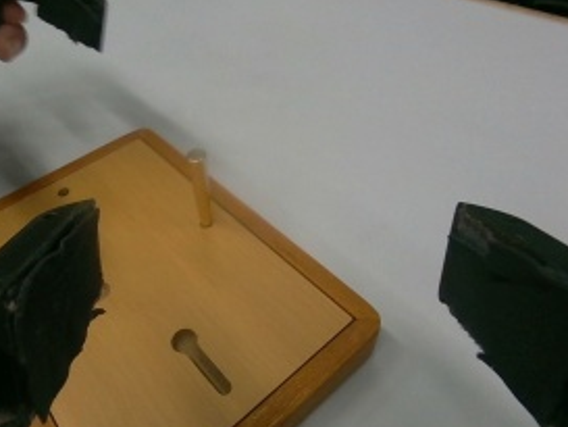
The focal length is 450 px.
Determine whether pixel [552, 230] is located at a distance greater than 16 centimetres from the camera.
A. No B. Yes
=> B
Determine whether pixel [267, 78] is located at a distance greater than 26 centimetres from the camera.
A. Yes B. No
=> A
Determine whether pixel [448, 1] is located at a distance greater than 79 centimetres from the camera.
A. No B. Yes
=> A
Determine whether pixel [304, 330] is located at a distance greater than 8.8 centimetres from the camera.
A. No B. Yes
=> B
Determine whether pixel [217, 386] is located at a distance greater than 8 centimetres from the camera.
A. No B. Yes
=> B
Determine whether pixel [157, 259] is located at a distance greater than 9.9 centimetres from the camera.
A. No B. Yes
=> B
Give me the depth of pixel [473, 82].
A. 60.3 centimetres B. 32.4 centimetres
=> B
